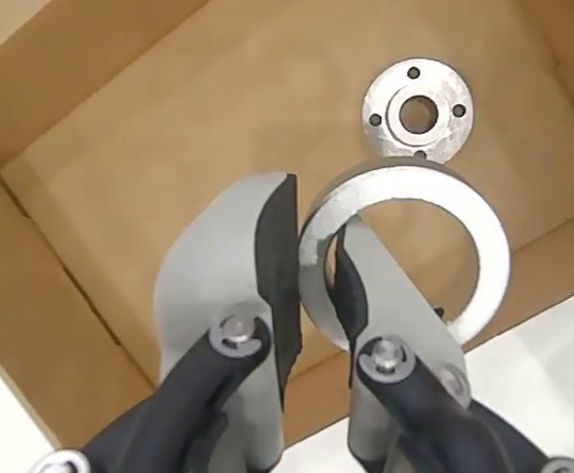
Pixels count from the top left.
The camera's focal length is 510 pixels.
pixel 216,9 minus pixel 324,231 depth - 142 millimeters.
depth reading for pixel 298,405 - 270 millimeters.
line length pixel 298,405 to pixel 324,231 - 172 millimeters.
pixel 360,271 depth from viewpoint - 109 millimeters.
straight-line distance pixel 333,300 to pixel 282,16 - 190 millimeters.
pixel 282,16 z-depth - 261 millimeters.
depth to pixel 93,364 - 293 millimeters.
